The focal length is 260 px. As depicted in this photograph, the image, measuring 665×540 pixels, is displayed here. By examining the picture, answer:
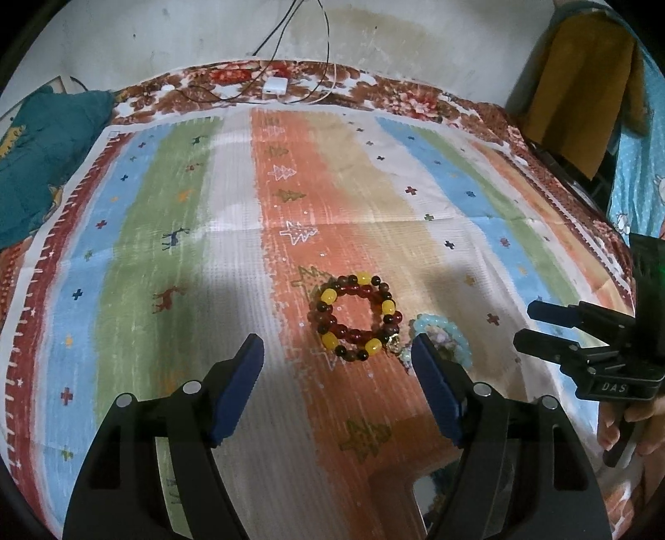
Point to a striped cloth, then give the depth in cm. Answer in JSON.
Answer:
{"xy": [175, 216], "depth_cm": 25.7}

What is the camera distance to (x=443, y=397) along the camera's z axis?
0.075m

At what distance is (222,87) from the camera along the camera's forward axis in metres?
0.542

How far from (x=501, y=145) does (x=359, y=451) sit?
3.683 ft

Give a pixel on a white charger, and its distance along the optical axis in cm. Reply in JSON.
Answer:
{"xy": [277, 85], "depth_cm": 59.0}

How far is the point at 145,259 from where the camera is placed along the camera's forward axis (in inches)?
8.45

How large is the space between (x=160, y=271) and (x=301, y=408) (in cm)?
18.6

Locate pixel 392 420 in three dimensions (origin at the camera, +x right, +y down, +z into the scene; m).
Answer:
(0.044, 0.115, 0.175)

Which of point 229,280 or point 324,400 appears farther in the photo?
point 229,280

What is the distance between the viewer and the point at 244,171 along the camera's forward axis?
33.2cm

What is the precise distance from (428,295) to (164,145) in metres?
0.504

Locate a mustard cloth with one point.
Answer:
[582, 83]

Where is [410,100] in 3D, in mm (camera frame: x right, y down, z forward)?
(257, -607, 713)

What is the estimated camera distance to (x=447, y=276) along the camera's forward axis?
283 millimetres

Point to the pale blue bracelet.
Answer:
[457,332]

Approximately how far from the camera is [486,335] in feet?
0.790

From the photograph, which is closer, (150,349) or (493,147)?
(150,349)

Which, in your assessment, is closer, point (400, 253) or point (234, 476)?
point (234, 476)

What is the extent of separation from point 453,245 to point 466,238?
3.8 centimetres

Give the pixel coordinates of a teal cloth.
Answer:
(38,158)

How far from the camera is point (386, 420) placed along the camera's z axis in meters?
0.174

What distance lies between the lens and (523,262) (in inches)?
13.41
